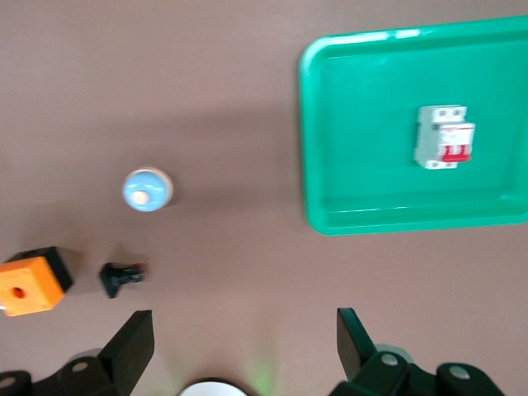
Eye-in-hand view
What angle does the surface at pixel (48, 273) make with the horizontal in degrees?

85 deg

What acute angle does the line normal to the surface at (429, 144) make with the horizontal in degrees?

1 deg

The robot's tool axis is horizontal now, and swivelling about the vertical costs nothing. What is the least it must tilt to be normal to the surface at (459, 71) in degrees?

90 deg

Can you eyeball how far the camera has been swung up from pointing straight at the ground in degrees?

22 deg

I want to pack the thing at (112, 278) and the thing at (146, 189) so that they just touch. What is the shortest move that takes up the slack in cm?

12 centimeters

